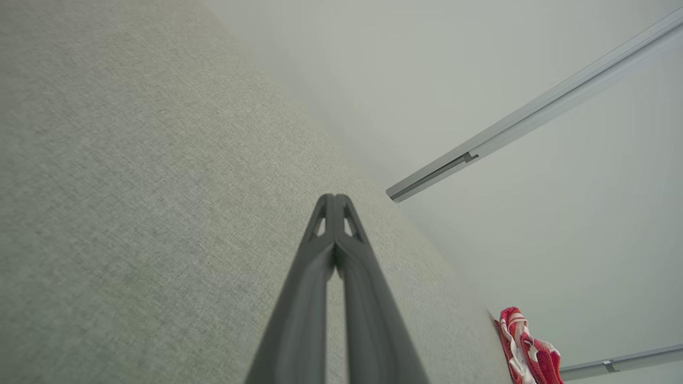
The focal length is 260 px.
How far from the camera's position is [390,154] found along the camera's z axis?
28.98 inches

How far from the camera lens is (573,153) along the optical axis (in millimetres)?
637

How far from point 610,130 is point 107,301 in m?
0.911

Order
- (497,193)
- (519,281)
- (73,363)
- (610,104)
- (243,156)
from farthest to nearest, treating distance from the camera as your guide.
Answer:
(519,281) → (497,193) → (610,104) → (243,156) → (73,363)

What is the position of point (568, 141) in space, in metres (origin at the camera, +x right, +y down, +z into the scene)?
(0.556, -0.110, 0.625)

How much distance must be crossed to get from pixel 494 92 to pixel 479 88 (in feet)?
0.116

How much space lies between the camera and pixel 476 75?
0.592m

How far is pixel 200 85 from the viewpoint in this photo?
0.260 m

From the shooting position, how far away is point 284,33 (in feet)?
2.073

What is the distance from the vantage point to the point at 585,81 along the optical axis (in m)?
0.558

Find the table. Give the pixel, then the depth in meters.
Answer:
(133,186), 0.166 meters

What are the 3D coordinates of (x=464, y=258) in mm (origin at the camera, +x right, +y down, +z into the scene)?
(415, 247, 877)

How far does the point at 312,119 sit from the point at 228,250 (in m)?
0.270

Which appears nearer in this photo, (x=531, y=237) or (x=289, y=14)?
(x=289, y=14)

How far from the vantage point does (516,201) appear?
0.733 m

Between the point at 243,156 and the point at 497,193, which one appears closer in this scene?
the point at 243,156

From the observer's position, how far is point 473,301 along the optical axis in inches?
19.89

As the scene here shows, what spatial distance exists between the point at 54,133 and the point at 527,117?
792 millimetres
